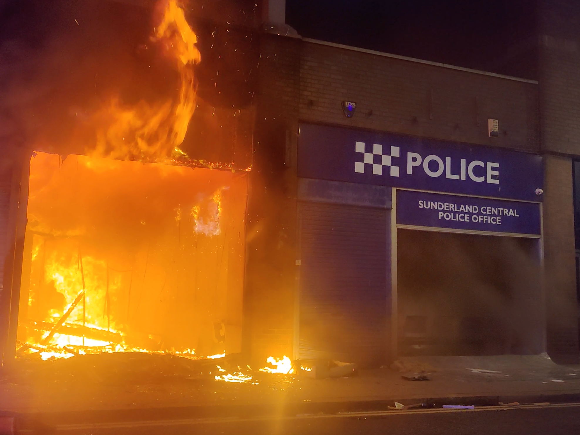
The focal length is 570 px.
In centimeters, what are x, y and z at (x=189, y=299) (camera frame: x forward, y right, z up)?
(1136, -201, -164)

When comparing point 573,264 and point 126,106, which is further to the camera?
point 573,264

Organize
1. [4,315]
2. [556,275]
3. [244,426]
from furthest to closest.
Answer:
[556,275] > [4,315] > [244,426]

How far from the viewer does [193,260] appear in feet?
37.1

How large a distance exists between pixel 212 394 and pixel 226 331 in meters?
2.76

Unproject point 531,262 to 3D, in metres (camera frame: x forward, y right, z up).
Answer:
(11.20, 4.76, -0.88)

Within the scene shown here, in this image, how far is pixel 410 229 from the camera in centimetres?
1042

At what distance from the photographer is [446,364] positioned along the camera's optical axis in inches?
404

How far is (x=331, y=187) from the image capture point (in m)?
9.84

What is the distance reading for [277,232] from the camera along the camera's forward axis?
9424 millimetres

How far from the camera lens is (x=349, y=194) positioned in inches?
391

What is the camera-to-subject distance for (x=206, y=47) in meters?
9.39

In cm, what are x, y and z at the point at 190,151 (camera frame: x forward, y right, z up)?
(916, -161, 107)

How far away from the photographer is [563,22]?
11.7 meters

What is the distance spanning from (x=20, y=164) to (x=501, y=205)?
27.9 feet

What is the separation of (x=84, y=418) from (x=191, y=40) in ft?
19.5

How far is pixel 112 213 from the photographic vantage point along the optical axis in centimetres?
1187

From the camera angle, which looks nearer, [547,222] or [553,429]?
[553,429]

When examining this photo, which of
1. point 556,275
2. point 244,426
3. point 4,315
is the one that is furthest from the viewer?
point 556,275

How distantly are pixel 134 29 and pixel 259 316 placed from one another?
4976 mm

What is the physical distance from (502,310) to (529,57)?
17.3 feet

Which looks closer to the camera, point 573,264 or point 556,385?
point 556,385

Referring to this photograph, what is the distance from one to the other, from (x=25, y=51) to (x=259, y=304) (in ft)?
17.3
